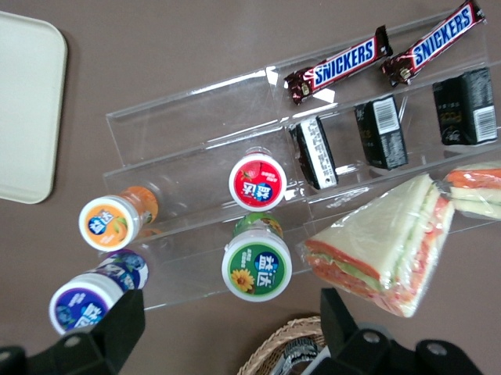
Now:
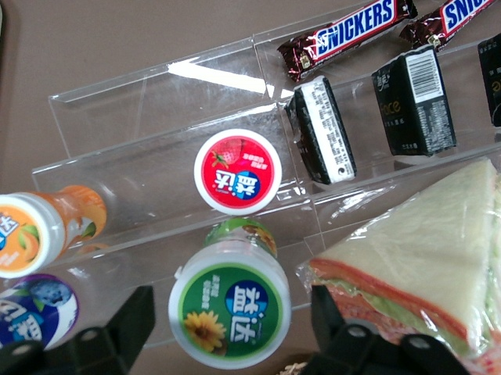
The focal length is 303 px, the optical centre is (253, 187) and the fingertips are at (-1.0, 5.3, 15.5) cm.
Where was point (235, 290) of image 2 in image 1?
[260, 257]
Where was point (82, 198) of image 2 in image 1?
[143, 197]
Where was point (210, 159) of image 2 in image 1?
[239, 175]
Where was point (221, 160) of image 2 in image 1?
[247, 176]
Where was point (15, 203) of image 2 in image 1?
[111, 203]
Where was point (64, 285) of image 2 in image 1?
[139, 256]
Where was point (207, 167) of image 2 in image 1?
[237, 180]
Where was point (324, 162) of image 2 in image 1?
[316, 174]
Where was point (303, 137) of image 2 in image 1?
[302, 156]
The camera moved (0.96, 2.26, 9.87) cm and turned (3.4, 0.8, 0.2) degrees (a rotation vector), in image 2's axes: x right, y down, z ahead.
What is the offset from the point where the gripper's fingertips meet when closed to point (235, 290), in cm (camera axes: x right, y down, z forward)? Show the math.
Match in image 1: (260, 257)
Lens distortion: small
With the camera's turn undone = (260, 257) rotated by (-3.4, -0.8, -0.2) degrees = (256, 276)
Parallax in x = 256 − 235 = 21 px
Pixels from centre = 256 − 253 = 3 px
Depth = (focal length × move right − pixels from centre × move ahead) / parallax = (303 × 0.96 − 3 × 9.87) / 21 = (290.88 − 29.61) / 21 = 261.27 / 21 = 12.4 cm
Right of the camera = (x − centre x) × depth / focal length = (235 − 253) × 12.4 / 303 = -0.7 cm
Down from the camera = (y − centre y) × depth / focal length = (290 − 187) × 12.4 / 303 = 4.2 cm
From the fingertips = (right, down, depth) − fingertips = (-0.7, 4.2, 12.4) − (-1.0, 5.3, 15.5) = (0.3, -1.1, -3.1) cm
Between the fingers? maybe
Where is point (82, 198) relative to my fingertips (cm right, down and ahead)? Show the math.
Match in image 1: (143, 197)
Lens distortion: small
With the camera's turn undone = (143, 197) rotated by (-3.4, -0.8, -0.2) degrees = (138, 216)
Parallax in x = 138 − 82 = 56 px
Pixels from centre = 138 − 253 = -115 px
Depth = (focal length × move right − pixels from centre × move ahead) / parallax = (303 × 0.96 − (-115) × 9.87) / 56 = (290.88 − (-1135.05)) / 56 = 1425.93 / 56 = 25.5 cm
Right of the camera ≈ -14.6 cm
Down from the camera ≈ 0.9 cm
From the fingertips = (right, down, depth) − fingertips = (-14.6, 0.9, 25.5) − (-1.0, 5.3, 15.5) = (-13.6, -4.4, 10.0) cm
Between the fingers? no
